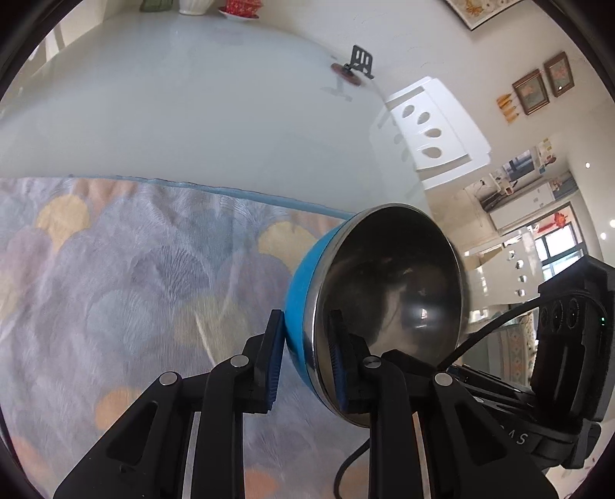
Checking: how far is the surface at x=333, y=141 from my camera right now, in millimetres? Estimated at 299 mm.
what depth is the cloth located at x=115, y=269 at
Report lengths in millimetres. 118 mm.
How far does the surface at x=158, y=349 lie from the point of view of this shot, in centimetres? Somewhere near 11.9 cm.
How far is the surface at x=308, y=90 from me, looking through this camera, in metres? The depth is 0.329 m.
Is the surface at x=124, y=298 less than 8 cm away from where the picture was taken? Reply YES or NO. NO
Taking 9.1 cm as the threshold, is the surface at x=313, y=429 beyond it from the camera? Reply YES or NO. YES
